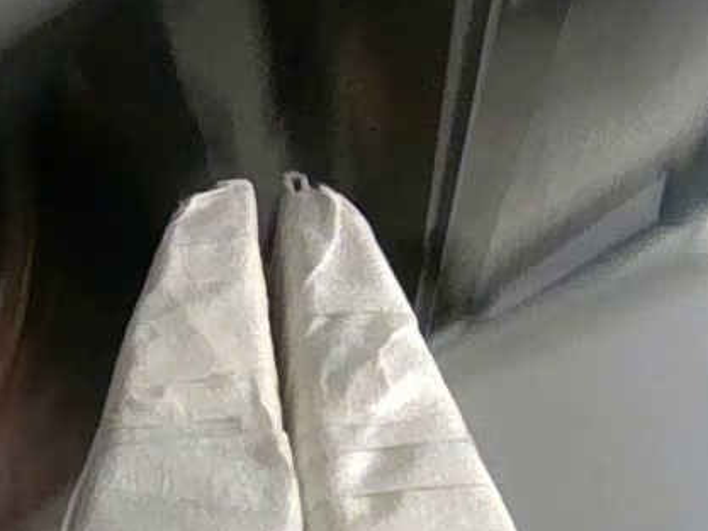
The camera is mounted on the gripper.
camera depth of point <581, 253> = 0.400 m
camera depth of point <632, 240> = 0.407 m
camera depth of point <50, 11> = 0.125 m
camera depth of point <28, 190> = 0.365 m
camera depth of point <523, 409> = 0.399 m
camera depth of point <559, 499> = 0.390 m
